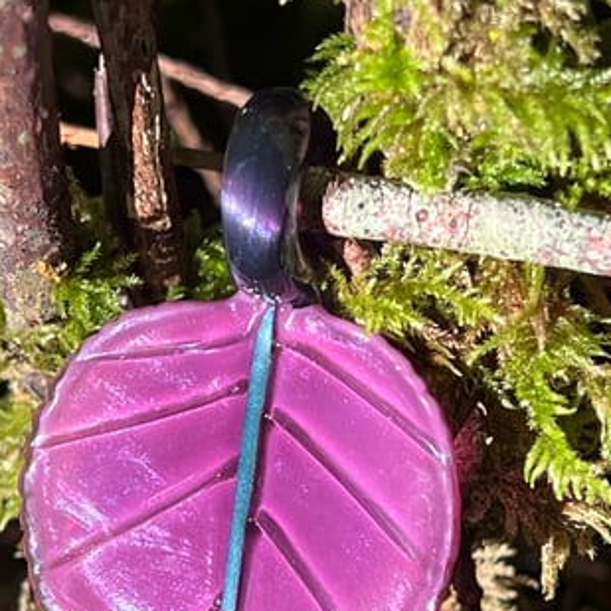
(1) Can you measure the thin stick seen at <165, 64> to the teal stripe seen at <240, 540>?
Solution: The real-world distance between the thin stick seen at <165, 64> and the teal stripe seen at <240, 540> is approximately 0.052 m.
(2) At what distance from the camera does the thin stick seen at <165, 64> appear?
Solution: Along the camera's viewing axis, the thin stick seen at <165, 64> is 0.173 m out.
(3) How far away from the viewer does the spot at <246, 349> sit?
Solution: The camera sees the spot at <246, 349> at a depth of 0.138 m.
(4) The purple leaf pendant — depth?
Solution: The z-distance from the camera to the purple leaf pendant is 0.139 m.
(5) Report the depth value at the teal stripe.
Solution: The teal stripe has a depth from the camera of 0.139 m.
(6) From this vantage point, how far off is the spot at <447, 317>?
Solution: The distance between the lens and the spot at <447, 317> is 0.143 m.
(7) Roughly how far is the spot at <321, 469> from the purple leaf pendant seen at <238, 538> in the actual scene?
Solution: The real-world distance between the spot at <321, 469> and the purple leaf pendant seen at <238, 538> is approximately 0.008 m.
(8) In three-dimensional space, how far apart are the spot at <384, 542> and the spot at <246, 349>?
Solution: Between the spot at <384, 542> and the spot at <246, 349>, the distance is 0.016 m.
